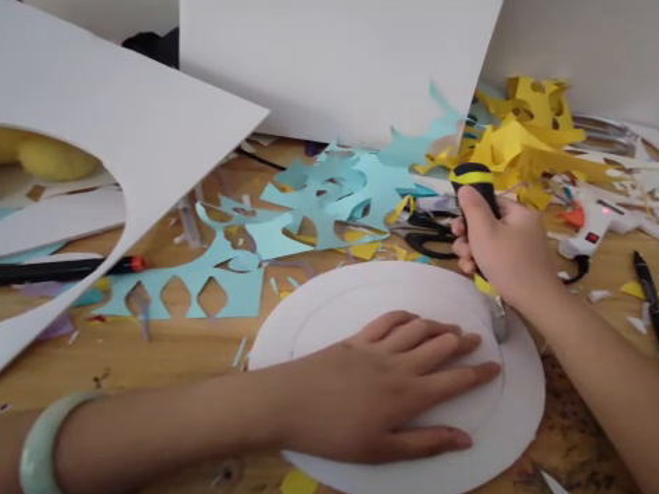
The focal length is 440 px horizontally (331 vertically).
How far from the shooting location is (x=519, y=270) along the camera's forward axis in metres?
0.27

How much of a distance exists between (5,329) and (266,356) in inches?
5.88

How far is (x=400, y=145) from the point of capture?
388mm

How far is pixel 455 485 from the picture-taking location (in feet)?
0.82

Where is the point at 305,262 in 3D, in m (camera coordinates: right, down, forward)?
(-0.016, 0.014, 0.356)

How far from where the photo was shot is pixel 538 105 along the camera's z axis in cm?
42.5

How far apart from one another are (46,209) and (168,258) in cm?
10.6

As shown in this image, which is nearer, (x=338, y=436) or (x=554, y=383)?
(x=338, y=436)

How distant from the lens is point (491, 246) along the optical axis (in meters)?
0.28

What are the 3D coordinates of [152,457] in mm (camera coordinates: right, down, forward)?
(-73, 118, 223)

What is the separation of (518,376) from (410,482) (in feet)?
0.33

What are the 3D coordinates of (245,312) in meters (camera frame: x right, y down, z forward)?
(-0.054, 0.057, 0.324)

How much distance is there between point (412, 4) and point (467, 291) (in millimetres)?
329

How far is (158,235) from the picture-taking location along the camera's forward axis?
14.68 inches

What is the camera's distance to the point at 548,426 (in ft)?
0.89

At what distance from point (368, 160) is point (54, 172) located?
10.21 inches

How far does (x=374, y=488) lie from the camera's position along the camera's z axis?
25.1 centimetres

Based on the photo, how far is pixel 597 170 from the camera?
17.06 inches

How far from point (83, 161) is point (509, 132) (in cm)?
37.8
